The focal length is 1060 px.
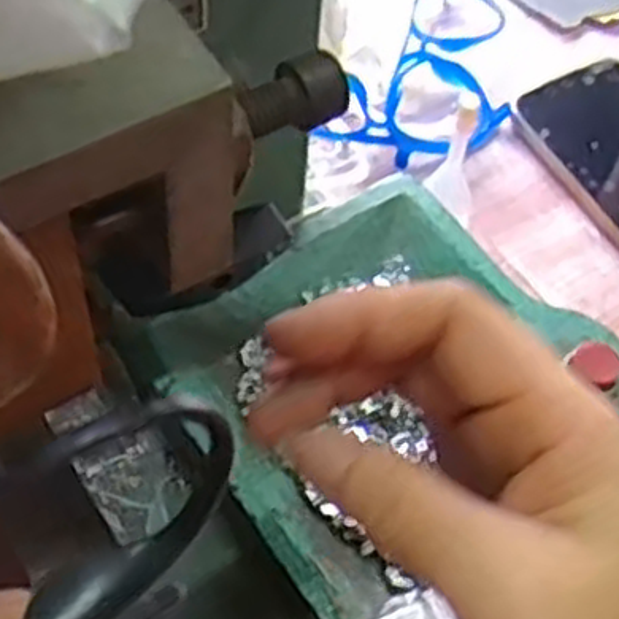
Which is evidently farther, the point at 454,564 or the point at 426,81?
the point at 426,81

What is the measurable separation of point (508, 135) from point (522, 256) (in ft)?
0.25

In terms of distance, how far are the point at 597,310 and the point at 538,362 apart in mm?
290

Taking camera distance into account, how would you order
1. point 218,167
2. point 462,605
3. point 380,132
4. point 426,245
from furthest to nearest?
point 380,132, point 426,245, point 462,605, point 218,167

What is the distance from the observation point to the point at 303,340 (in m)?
0.25

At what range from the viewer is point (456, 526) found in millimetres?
234

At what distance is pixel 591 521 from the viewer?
0.762ft

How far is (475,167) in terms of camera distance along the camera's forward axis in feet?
1.87

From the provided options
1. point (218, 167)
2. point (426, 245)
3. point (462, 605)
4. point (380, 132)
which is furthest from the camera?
point (380, 132)

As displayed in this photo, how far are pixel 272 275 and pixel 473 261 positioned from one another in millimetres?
85

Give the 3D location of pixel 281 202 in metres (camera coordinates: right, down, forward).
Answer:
(-0.011, -0.043, 0.432)

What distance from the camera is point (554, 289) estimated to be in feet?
1.73

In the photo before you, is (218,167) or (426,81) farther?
(426,81)

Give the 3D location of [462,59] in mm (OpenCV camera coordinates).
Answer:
(84, -137, 593)

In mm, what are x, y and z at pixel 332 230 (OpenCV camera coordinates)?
(10, -33, 453)

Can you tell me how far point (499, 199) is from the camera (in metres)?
0.56

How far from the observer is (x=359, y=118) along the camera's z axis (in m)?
0.56

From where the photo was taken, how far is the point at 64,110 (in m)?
0.14

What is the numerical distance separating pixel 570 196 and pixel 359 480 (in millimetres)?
352

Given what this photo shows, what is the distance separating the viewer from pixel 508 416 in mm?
247

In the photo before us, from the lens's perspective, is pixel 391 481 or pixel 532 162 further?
pixel 532 162

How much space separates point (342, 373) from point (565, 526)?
0.205 ft

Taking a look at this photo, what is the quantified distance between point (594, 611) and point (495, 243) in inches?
12.99
